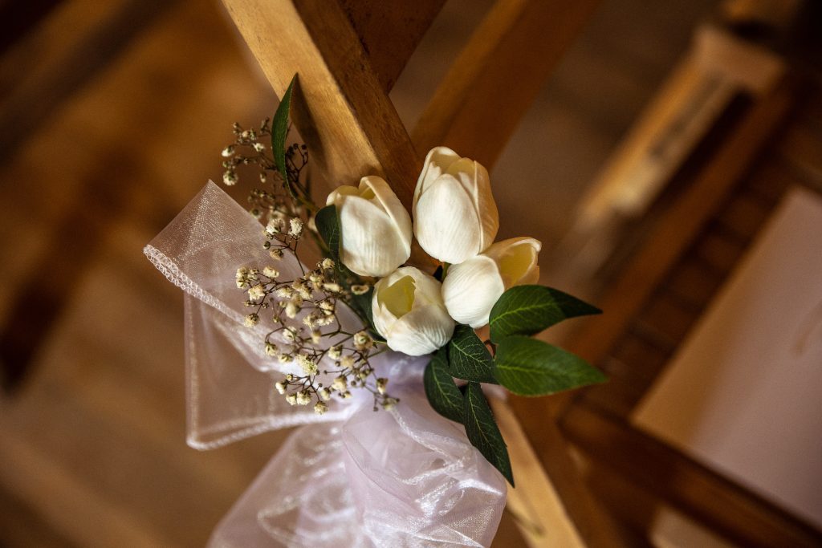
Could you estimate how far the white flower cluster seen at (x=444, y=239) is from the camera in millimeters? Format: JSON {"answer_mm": 390}
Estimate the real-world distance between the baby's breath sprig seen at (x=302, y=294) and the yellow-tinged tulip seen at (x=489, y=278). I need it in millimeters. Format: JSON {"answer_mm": 95}
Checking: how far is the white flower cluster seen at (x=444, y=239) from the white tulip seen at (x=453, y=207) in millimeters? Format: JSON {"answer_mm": 17}
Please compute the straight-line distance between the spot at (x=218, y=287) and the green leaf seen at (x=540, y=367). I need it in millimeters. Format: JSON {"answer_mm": 181}
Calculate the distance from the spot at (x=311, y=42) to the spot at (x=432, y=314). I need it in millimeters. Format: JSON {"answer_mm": 135}
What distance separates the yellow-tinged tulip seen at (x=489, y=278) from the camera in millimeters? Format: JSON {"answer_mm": 383}
